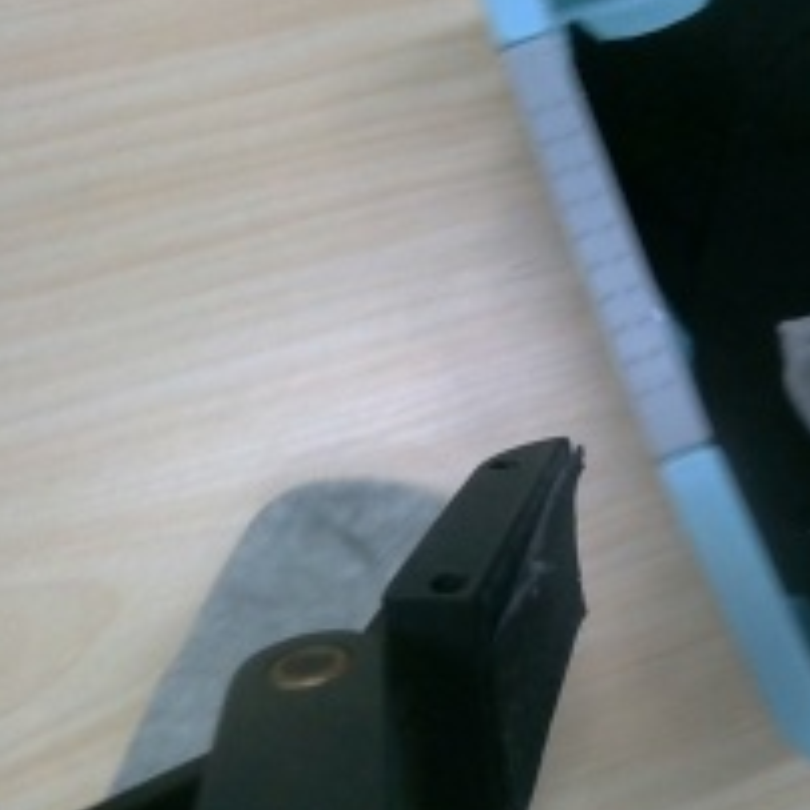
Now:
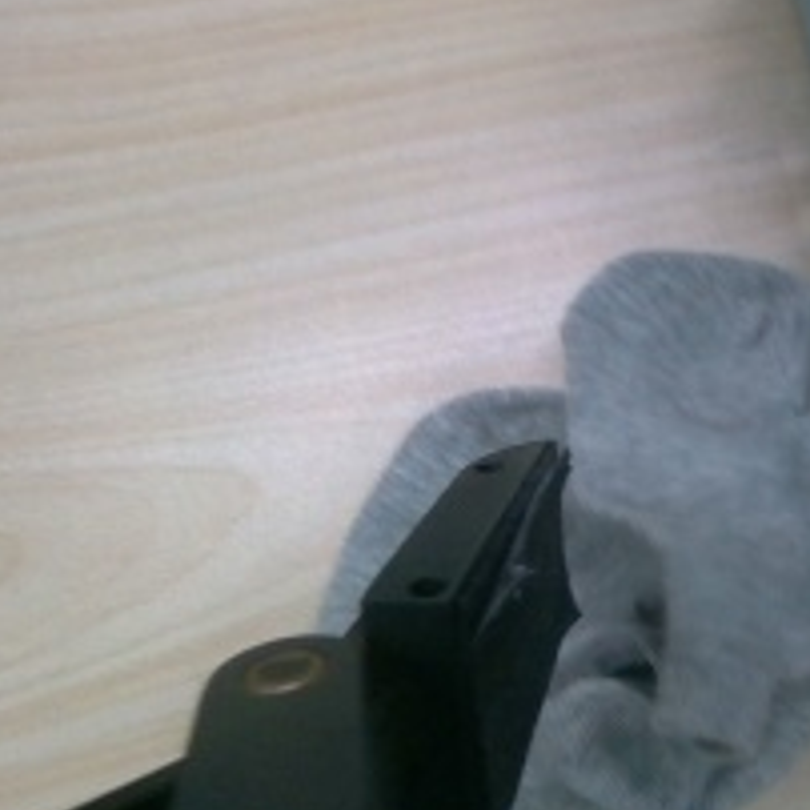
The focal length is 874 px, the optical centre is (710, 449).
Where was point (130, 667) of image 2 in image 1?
[9, 766]
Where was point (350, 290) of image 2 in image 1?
[190, 418]
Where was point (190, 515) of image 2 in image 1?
[57, 626]
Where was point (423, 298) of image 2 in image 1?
[255, 419]
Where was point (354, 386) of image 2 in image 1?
[199, 501]
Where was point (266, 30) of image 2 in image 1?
[99, 196]
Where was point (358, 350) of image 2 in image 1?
[200, 470]
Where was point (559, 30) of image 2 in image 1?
[361, 177]
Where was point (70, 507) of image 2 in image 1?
out of view
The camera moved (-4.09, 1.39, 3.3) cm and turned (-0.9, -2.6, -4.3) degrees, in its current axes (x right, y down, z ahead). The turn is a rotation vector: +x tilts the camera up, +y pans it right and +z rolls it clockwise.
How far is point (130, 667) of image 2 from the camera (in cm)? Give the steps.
In image 1: (9, 766)
Lens distortion: too large to triangulate
Estimated depth ≈ 18.3 cm
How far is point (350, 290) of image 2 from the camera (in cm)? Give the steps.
In image 1: (190, 418)
Lens distortion: small
Corrected for the turn = (190, 418) rotated by (0.9, 2.6, 4.3) degrees = (246, 369)
Parallax in x = 246 - 350 = -104 px
Pixels from centre = 246 - 710 = -464 px
Depth = (focal length × move right - pixels from centre × move ahead) / parallax = (874 × (-4.09) - (-464) × 3.3) / (-104) = (-3574.66 - (-1531.2)) / (-104) = -2043.46 / (-104) = 19.6 cm
